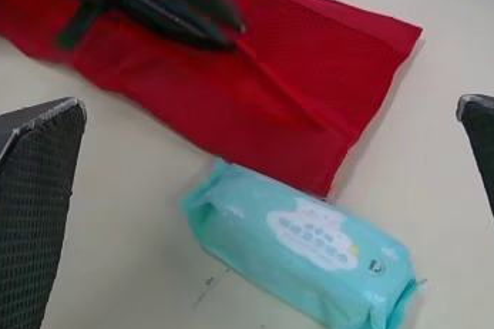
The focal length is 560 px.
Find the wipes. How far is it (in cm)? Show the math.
Position in the image: (303, 248)
Edge pixels: (203, 181), (403, 312)
Size in the image = sqrt((403 - 203)^2 + (312 - 181)^2) = 239 px
Actual size ≈ 9.8 cm
Distance = focal length * actual size / size in the image = 560 * 9.8 / 239 = 23.0 cm
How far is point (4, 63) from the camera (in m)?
0.318
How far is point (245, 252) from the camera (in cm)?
23.5
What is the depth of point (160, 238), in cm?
24.4
